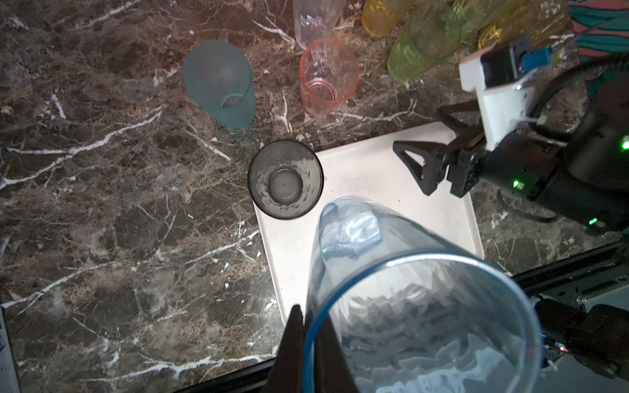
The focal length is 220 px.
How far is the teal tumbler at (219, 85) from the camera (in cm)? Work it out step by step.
Actual span ≈ 7.8 cm
Endpoints: (186, 89), (252, 82)
Span in the image = √((252 - 186)² + (89 - 82)²) = 66 px
Distance = focal length · actual span / span in the image = 220 · 7.8 / 66 = 26.0 cm
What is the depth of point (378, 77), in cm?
41.0
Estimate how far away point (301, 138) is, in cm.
39.0
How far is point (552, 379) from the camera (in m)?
0.42
